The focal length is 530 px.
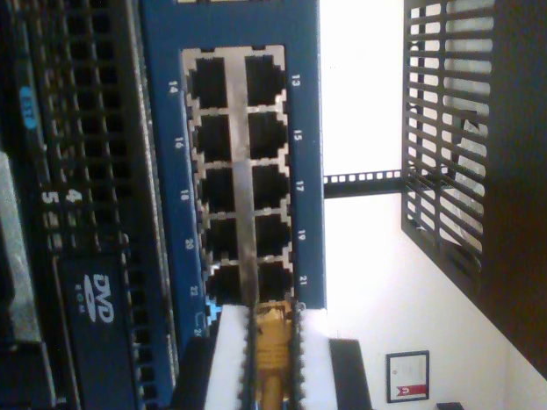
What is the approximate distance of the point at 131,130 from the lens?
12.7 centimetres

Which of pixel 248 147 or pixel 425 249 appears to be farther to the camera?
pixel 425 249

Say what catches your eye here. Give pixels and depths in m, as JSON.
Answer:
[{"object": "blue network switch", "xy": [245, 169], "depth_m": 0.142}]

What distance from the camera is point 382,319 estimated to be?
293.8 centimetres

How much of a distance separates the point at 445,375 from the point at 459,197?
2941 millimetres

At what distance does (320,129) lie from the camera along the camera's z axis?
5.57 inches

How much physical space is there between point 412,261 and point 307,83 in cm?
282.2

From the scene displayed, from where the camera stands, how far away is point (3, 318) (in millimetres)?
131

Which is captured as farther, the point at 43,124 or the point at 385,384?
the point at 385,384

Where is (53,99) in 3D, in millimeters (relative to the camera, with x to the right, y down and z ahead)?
(-50, -24, 122)

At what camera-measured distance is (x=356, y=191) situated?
90.5 cm

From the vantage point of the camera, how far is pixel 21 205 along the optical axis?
0.127m

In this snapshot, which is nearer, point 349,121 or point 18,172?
point 18,172

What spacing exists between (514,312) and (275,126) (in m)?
0.279

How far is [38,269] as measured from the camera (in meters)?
0.132

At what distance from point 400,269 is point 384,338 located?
422 mm

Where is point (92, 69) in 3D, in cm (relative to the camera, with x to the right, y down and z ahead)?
(-4.1, -3.1, 12.2)

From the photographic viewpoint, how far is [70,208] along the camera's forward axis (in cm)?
12.9
